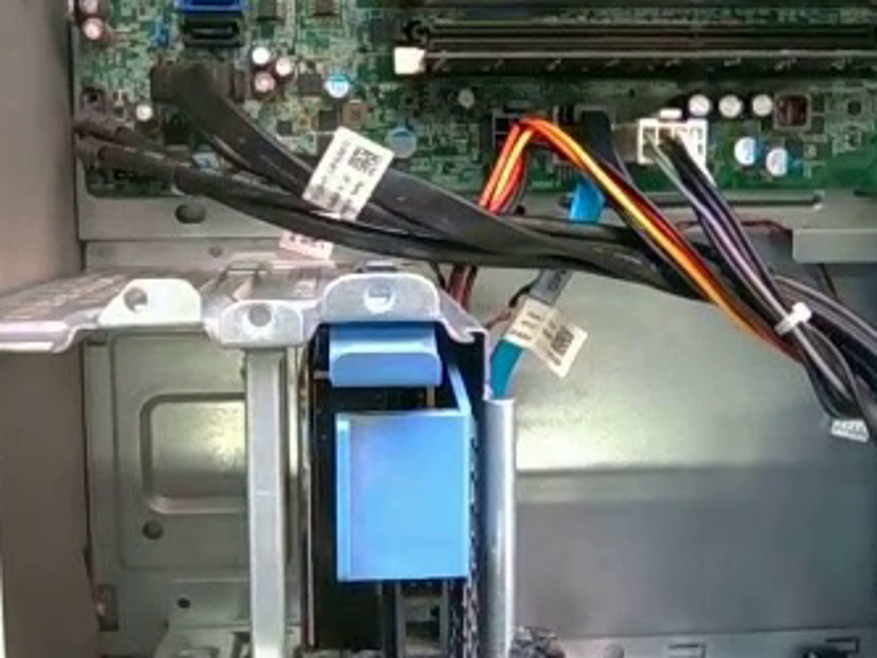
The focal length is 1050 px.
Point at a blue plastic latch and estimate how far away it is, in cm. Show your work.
Pixel: (401, 461)
Edge pixels: (404, 411), (404, 580)
Apparent span = 580 - 411 = 169 px
Real span ≈ 2.7 cm
Distance = focal length · real span / apparent span = 1050 · 2.7 / 169 = 16.8 cm
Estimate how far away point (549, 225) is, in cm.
24.5
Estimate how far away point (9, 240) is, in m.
0.227
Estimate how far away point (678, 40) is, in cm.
28.6
